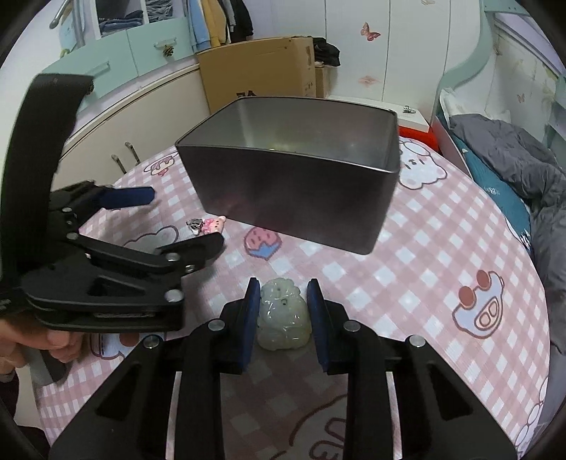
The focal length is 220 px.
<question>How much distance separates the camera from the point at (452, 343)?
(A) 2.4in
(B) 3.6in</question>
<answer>B</answer>
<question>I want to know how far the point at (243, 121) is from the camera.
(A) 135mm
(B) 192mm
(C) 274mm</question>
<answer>B</answer>
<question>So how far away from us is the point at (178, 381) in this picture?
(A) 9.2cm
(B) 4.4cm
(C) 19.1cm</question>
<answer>A</answer>
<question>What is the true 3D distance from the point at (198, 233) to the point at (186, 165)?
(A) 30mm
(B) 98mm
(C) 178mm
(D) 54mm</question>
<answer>D</answer>
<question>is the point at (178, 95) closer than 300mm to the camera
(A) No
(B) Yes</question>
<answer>A</answer>
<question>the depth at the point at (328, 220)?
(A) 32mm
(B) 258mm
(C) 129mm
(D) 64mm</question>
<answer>C</answer>
